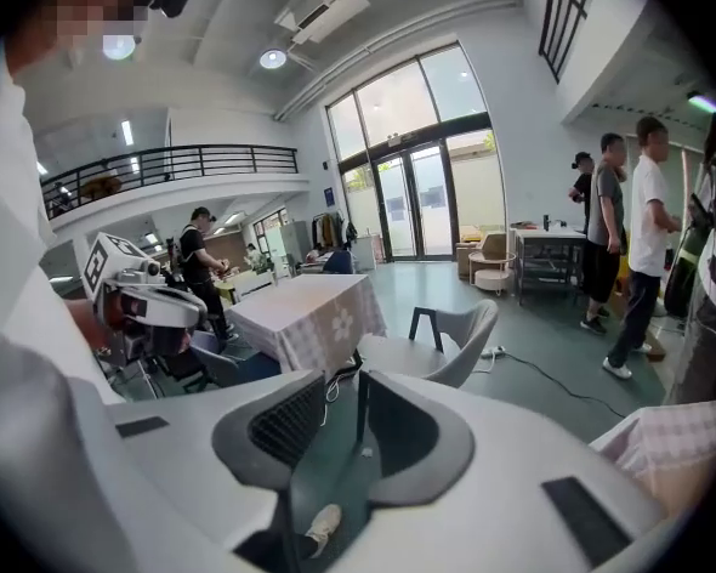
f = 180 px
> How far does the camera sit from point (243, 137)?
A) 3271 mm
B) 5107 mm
A
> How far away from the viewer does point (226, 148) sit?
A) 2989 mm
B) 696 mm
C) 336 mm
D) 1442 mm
A
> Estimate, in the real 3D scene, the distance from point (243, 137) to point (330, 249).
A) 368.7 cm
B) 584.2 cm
A
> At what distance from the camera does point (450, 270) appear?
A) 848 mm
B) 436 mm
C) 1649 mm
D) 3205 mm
D
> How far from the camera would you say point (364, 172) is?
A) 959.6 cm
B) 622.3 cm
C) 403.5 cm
C
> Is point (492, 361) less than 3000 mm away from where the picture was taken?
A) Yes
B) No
A
